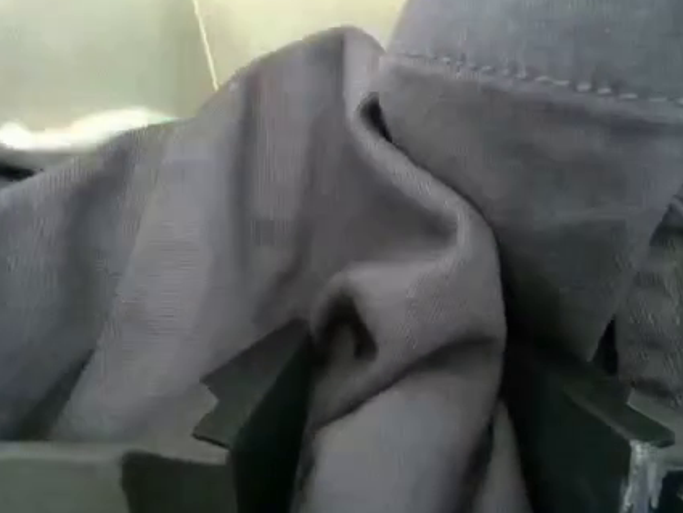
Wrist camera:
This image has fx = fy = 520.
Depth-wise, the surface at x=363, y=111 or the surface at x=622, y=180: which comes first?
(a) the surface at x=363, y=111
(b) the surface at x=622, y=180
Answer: (b)
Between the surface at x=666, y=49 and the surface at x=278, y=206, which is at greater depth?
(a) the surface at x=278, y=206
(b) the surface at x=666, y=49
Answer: (a)
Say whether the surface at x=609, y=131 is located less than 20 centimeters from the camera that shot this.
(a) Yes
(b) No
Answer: (a)
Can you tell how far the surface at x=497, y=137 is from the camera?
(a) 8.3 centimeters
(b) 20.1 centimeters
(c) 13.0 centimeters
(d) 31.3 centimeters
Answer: (a)
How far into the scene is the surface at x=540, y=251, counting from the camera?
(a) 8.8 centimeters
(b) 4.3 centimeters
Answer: (a)
